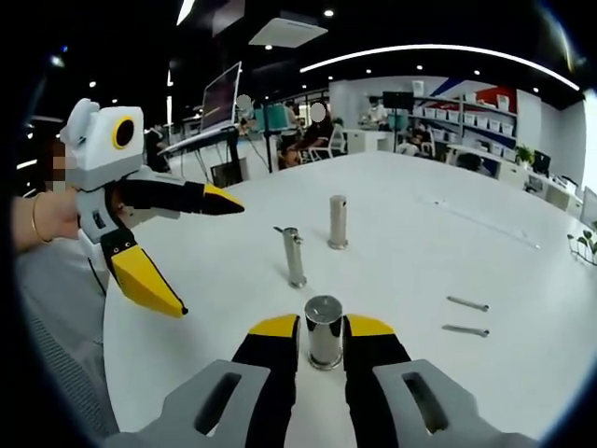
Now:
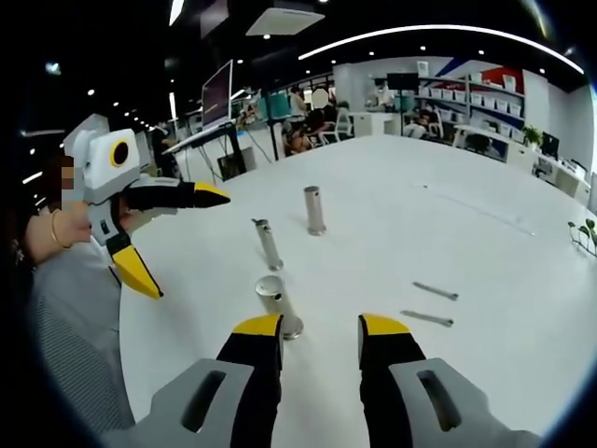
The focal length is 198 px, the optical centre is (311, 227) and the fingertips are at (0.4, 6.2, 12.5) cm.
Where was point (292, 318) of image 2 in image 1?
[333, 349]
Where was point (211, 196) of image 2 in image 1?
[221, 202]
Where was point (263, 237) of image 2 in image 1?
[290, 249]
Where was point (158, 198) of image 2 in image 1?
[158, 197]
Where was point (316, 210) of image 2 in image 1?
[341, 222]
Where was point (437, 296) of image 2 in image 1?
[469, 308]
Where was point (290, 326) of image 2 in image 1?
[330, 356]
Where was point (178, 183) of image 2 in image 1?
[184, 182]
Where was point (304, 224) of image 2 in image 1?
[325, 237]
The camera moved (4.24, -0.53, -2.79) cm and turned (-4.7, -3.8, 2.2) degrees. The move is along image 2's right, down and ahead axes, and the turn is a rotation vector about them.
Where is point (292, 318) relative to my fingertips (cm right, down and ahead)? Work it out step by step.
Match in image 1: (333, 349)
Lens distortion: too large to triangulate
Depth by eye ~ 14.0 cm
Right of the camera ~ -1.4 cm
Down from the camera ~ 7.0 cm
From the fingertips = (right, down, depth) - fingertips = (-1.4, 7.0, 14.0) - (0.4, 6.2, 12.5) = (-1.8, 0.8, 1.5) cm
Would the fingertips close on that exact spot? maybe
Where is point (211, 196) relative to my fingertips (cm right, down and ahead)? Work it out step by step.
Match in image 1: (221, 202)
Lens distortion: too large to triangulate
Depth by eye ~ 20.8 cm
Right of the camera ~ -11.6 cm
Down from the camera ~ -3.6 cm
From the fingertips = (right, down, depth) - fingertips = (-11.6, -3.6, 20.8) - (0.4, 6.2, 12.5) = (-12.0, -9.8, 8.3) cm
Would the fingertips close on that exact spot? no
